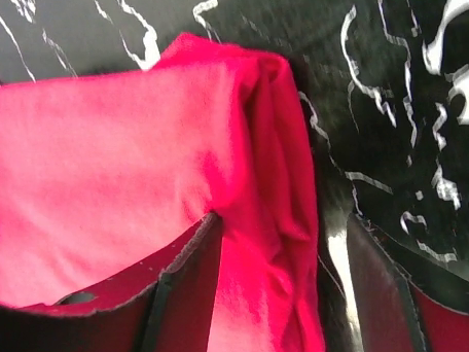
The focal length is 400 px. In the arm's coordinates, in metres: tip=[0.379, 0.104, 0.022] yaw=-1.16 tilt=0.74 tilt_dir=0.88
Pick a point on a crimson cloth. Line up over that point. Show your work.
Crimson cloth: at (91, 170)
Spot straight below the gripper: (283, 224)
Gap right in the picture ≈ -0.077 m
Gap up in the picture ≈ 0.018 m
Picture right, in the arm's axes = (cos(yaw), sin(yaw)) = (cos(-1.16), sin(-1.16)) = (0.399, -0.917)
Picture up, in the arm's axes = (-sin(yaw), cos(yaw)) = (0.917, 0.399)
Move = gap right · picture right + gap up · picture up = -0.077 · (0.399, -0.917) + 0.018 · (0.917, 0.399) = (-0.014, 0.078) m
Goal = tip + move = (0.379, 0.104) + (-0.014, 0.078) = (0.365, 0.182) m
Distance to move = √((-0.014)² + 0.078²) = 0.079 m
Lined up before moving (within 0.02 m)? 0.079 ≥ 0.02, so no
